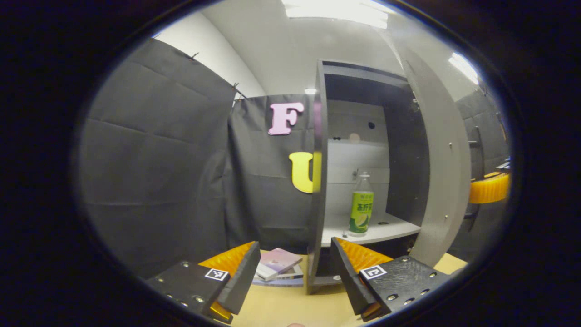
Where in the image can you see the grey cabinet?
(317, 181)

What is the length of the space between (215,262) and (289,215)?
2.945 feet

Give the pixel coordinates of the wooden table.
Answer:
[281,309]

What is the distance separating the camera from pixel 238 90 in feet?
4.08

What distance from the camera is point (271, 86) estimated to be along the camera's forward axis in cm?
265.8

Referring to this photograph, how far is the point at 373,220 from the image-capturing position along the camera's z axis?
49.1 centimetres

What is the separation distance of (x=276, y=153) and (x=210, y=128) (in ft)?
1.76

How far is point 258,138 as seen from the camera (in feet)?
3.56

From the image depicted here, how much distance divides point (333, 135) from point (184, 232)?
102.3cm

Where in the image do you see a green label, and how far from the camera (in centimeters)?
(361, 204), 36.2 centimeters

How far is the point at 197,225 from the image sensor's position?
700mm

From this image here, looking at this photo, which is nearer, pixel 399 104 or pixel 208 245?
pixel 399 104

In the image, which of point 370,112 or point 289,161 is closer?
point 370,112

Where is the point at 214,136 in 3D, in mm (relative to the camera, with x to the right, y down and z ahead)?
(-555, -239, 943)

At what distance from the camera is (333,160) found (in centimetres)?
62.9

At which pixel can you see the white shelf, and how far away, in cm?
[386, 229], 37.8 cm

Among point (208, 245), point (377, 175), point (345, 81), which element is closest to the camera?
point (345, 81)

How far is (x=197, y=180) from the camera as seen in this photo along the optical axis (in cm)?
77.4

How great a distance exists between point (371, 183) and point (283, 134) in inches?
29.49

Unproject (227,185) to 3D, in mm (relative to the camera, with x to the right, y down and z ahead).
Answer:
(-456, 166, 970)

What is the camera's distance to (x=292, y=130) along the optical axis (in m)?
1.08
